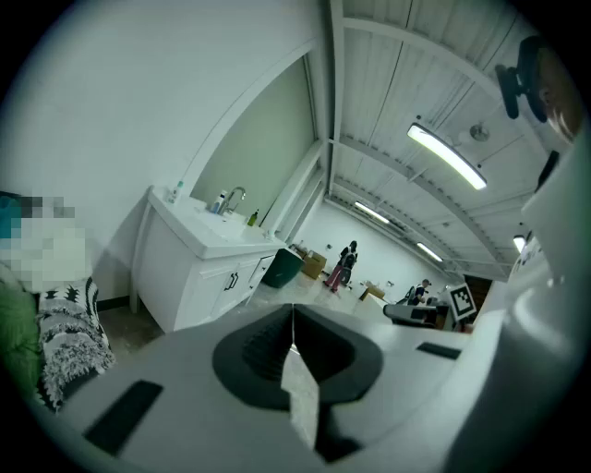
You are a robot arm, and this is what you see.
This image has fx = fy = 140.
Is the spot at pixel x=404, y=172 more than 3 meters from where the picture was taken? (yes/no)
Answer: No
How far from the camera would you say the cabinet @ x=199, y=269 is? Roughly is fine.
Answer: Around 0.5 meters
closest to cam between the spot at pixel x=331, y=169 and the spot at pixel x=276, y=188?
Answer: The spot at pixel x=276, y=188
When you look at this picture and think about how far things are from the camera, which would you say is nearer, the spot at pixel x=211, y=357 or the spot at pixel x=340, y=114?
Answer: The spot at pixel x=211, y=357
Check if the spot at pixel x=301, y=295 is closer to camera than the spot at pixel x=319, y=108. (yes/no)
Answer: No
